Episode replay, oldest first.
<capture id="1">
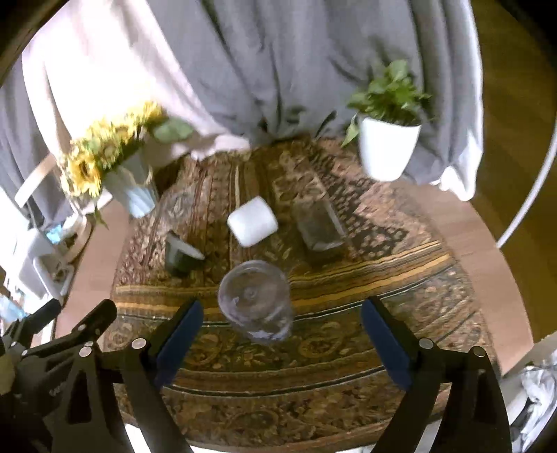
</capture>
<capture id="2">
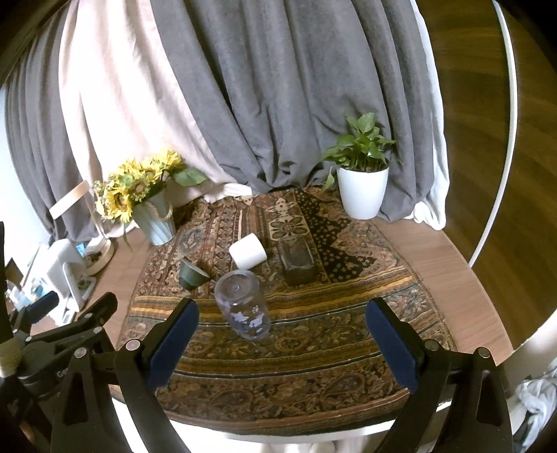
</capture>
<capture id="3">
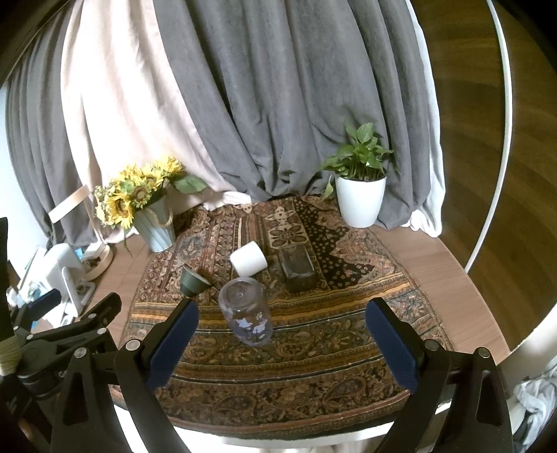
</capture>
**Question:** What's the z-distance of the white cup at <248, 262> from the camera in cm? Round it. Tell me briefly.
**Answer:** Depth: 45 cm.

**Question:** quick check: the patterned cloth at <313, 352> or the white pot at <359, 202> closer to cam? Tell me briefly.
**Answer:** The patterned cloth is nearer.

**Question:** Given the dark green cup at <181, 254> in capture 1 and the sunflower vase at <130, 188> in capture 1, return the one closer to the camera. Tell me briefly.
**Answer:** That would be the dark green cup.

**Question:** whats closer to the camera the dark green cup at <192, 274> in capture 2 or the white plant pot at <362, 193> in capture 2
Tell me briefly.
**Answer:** That would be the dark green cup.

